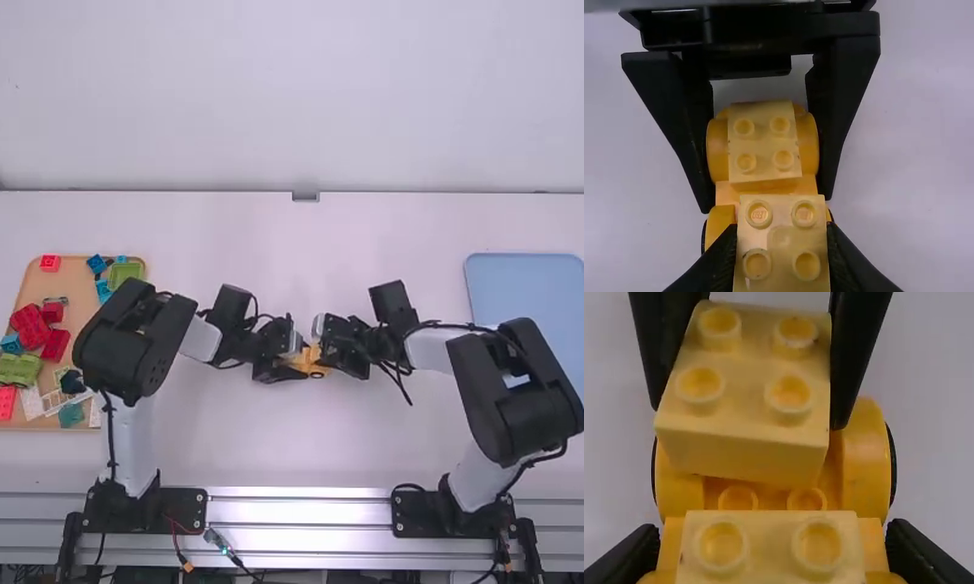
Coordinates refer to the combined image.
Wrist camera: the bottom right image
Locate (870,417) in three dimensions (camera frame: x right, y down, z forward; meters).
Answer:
(0.022, -0.005, 0.090)

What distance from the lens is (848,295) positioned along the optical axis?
0.06m

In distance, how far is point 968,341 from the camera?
15.7 centimetres

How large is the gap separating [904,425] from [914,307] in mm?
70

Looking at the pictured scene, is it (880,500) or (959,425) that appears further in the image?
(959,425)

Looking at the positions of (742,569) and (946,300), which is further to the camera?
(946,300)

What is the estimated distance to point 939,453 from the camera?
0.414 feet

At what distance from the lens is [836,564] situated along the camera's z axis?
6.2cm

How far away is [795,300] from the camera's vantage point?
0.17 m

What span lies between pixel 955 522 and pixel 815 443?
0.232 feet

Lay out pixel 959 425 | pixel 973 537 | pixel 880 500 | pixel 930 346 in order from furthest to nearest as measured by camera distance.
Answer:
pixel 930 346
pixel 959 425
pixel 973 537
pixel 880 500

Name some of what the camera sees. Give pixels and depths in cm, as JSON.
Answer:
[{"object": "car", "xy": [867, 454], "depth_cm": 8.5}, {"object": "pale block", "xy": [744, 408], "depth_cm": 6.9}]

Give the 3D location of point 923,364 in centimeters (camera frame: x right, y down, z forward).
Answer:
(5.9, -3.0, 14.8)

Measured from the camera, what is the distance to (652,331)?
0.224 ft

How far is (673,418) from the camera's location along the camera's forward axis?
0.07m

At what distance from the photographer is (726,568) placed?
61 millimetres

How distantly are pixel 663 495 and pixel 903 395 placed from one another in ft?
0.32
